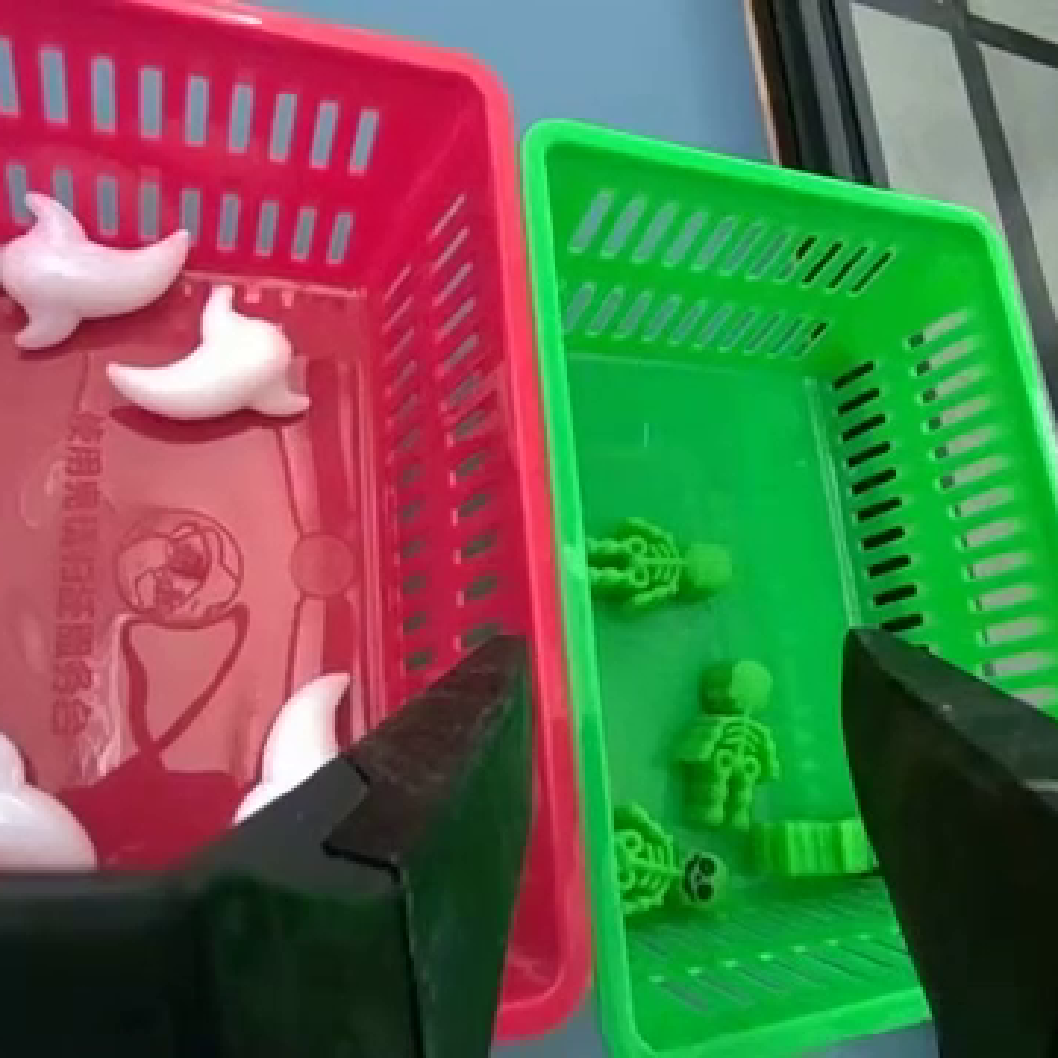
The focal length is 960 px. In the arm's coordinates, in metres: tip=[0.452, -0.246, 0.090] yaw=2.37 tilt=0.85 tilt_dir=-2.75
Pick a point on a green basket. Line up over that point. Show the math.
Green basket: at (827, 386)
Where the gripper would land: (577, 736)
Error right in the image ≈ 0.086 m
Error up in the image ≈ 0.101 m
Image right, in the arm's axes = (cos(yaw), sin(yaw)) = (cos(2.37), sin(2.37)) = (-0.717, 0.697)
Image up, in the arm's axes = (-sin(yaw), cos(yaw)) = (-0.697, -0.717)
Move = error right × image right + error up × image up = 0.086 × (-0.717, 0.697) + 0.101 × (-0.697, -0.717) = (-0.132, -0.012) m
Target = tip + move = (0.452, -0.246) + (-0.132, -0.012) = (0.320, -0.258) m
Length of the move = √((-0.132)² + (-0.012)²) = 0.133 m
Already lined up (within 0.02 m)? 0.133 ≥ 0.02, so no
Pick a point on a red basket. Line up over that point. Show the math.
Red basket: at (95, 442)
Where the gripper would land: (577, 736)
Error right in the image ≈ -0.071 m
Error up in the image ≈ 0.055 m
Image right, in the arm's axes = (cos(yaw), sin(yaw)) = (cos(2.37), sin(2.37)) = (-0.717, 0.697)
Image up, in the arm's axes = (-sin(yaw), cos(yaw)) = (-0.697, -0.717)
Move = error right × image right + error up × image up = -0.071 × (-0.717, 0.697) + 0.055 × (-0.697, -0.717) = (0.013, -0.089) m
Target = tip + move = (0.452, -0.246) + (0.013, -0.089) = (0.465, -0.335) m
Length of the move = √(0.013² + (-0.089)²) = 0.090 m
Already lined up (within 0.02 m)? 0.090 ≥ 0.02, so no
